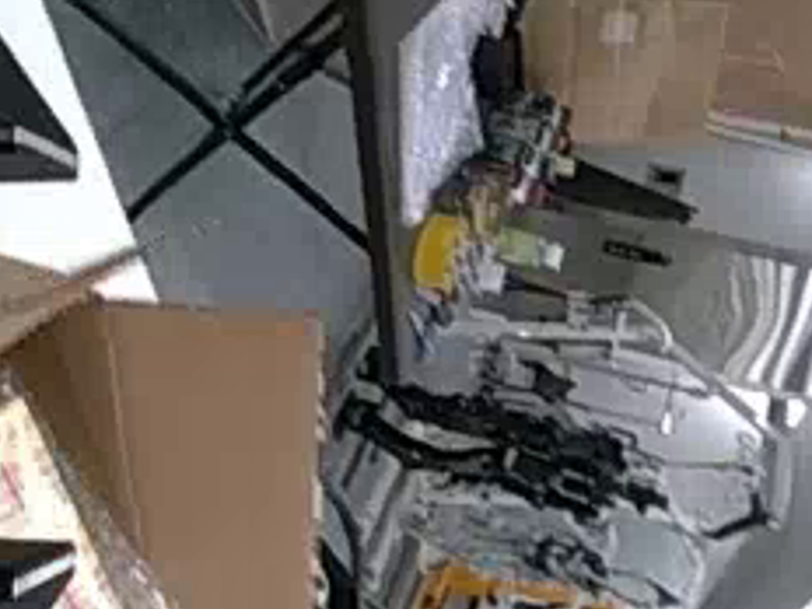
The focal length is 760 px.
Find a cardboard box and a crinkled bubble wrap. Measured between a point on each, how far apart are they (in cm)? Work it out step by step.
Cardboard box: pixel (628, 8), depth ≈ 118.9 cm
Crinkled bubble wrap: pixel (442, 113), depth ≈ 100.6 cm
Difference across the image ≈ 37.9 cm
Depth difference = 118.9 - 100.6 = 18.3 cm
Straight-line distance = sqrt(difference across the image^2 + depth difference^2) = sqrt(37.9^2 + 18.3^2) = 42.1 cm
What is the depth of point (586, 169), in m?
4.800
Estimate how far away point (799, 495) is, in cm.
575.5
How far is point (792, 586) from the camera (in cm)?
542.3
